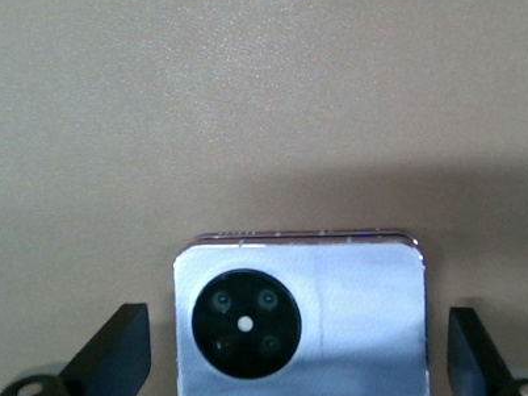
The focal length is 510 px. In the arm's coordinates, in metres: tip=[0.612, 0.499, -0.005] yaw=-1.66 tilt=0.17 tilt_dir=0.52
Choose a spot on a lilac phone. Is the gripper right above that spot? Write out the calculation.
Lilac phone: pixel (300, 344)
Going straight down, the gripper lands at: (303, 320)
Error right in the image ~ 0.001 m
Error up in the image ~ -0.002 m
Image right, in the arm's axes = (cos(yaw), sin(yaw)) = (cos(-1.66), sin(-1.66)) = (-0.089, -0.996)
Image up, in the arm's axes = (-sin(yaw), cos(yaw)) = (0.996, -0.089)
Move = error right * image right + error up * image up = 0.001 * (-0.089, -0.996) + (-0.002) * (0.996, -0.089) = (-0.002, -0.001) m
Target = tip + move = (0.612, 0.499) + (-0.002, -0.001) = (0.610, 0.498) m
Distance to move = sqrt((-0.002)**2 + (-0.001)**2) = 0.002 m
Lined up (within 0.02 m)? 0.002 < 0.02, so yes
